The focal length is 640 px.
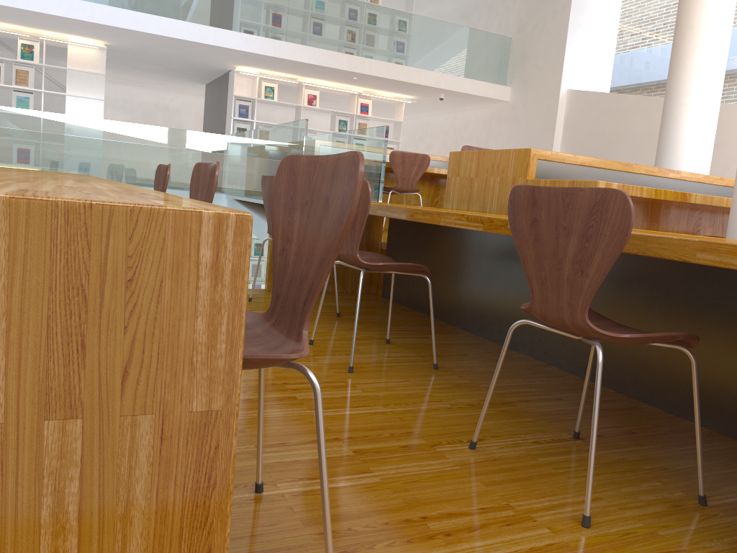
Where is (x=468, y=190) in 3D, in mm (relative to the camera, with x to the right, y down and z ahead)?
(578, -499, 3701)

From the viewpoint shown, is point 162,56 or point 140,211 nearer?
point 140,211

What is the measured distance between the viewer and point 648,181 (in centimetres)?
361

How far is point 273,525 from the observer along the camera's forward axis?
1.20m

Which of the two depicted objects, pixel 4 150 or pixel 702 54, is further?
pixel 702 54

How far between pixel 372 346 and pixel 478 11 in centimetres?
982

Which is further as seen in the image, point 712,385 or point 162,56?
point 162,56

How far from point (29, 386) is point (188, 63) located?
9.86 m

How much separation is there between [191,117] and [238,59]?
4.77 m

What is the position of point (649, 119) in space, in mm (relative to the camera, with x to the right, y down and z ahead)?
(3412, -1909, 7749)

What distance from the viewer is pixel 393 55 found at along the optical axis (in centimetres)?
918

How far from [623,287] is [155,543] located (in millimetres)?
2188

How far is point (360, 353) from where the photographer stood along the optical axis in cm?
259

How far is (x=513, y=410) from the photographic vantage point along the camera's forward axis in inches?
80.1

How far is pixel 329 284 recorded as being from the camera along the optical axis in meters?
4.11

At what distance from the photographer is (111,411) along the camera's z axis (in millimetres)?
456

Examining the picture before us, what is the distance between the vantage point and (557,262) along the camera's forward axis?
4.70 ft

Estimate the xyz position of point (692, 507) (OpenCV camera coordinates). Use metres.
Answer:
(0.74, 0.53, 1.45)

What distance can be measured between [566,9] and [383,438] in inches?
346

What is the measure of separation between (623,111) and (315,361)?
7.09 metres

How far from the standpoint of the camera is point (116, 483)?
465 mm

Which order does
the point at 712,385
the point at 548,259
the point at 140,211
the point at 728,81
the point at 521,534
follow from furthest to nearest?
the point at 728,81 > the point at 712,385 > the point at 548,259 > the point at 521,534 > the point at 140,211

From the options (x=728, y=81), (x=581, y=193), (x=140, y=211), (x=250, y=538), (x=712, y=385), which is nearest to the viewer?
(x=140, y=211)
